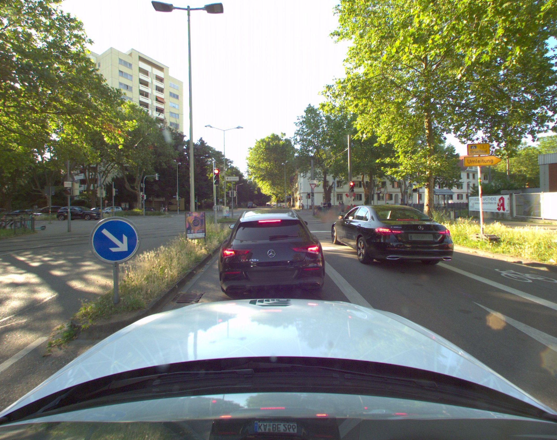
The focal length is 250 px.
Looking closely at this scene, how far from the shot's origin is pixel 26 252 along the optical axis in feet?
29.1

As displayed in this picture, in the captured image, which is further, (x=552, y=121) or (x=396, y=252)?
(x=552, y=121)

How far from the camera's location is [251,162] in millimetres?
69078

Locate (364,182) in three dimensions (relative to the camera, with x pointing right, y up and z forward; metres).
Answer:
(19.75, 8.72, 59.24)

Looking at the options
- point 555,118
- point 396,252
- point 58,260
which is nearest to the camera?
point 396,252

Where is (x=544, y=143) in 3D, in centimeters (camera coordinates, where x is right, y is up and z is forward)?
(8219, 2361, 8138)

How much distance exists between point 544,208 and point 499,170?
6276 cm

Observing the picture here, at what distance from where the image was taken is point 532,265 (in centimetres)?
653

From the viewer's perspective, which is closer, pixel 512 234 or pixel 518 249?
pixel 518 249

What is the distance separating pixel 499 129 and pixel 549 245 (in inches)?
456

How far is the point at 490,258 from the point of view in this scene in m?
7.11

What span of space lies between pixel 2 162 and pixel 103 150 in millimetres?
18343

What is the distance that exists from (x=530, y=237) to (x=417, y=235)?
655 cm

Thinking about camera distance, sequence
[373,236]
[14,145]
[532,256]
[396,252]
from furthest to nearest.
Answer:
[14,145] → [532,256] → [373,236] → [396,252]

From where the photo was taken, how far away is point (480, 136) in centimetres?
1582

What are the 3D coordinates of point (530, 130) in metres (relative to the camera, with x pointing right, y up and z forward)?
(14.53, 5.17, 15.08)

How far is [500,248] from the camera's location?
304 inches

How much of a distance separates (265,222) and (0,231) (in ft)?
61.0

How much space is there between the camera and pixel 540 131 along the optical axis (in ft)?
48.4

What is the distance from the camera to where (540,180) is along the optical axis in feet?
70.5

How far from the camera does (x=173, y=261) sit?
221 inches

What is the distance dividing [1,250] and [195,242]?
27.6 ft

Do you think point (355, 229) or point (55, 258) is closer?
point (355, 229)
